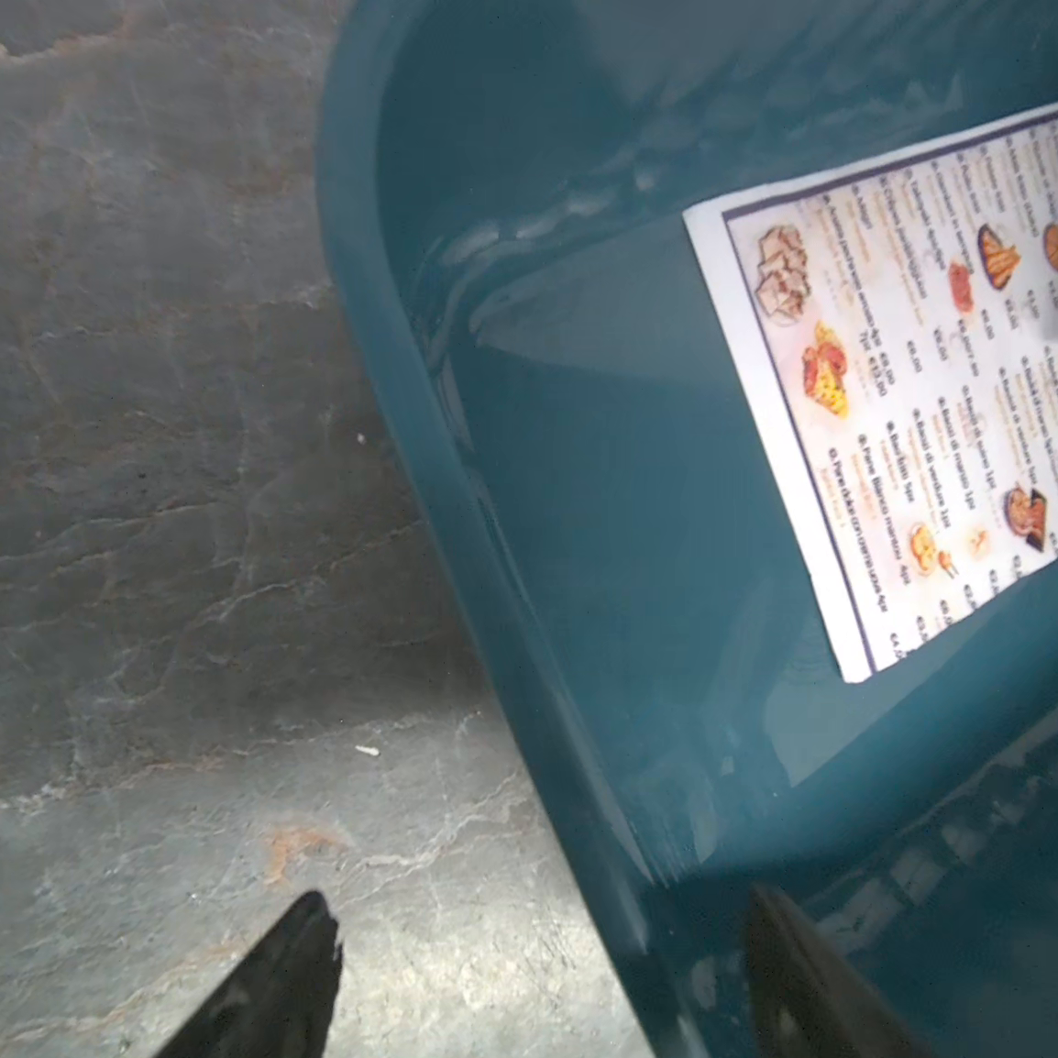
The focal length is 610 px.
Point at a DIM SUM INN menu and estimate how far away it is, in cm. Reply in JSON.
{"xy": [906, 277], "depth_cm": 19.6}
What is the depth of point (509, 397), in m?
0.16
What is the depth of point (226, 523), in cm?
14.2
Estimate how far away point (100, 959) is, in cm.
13.2
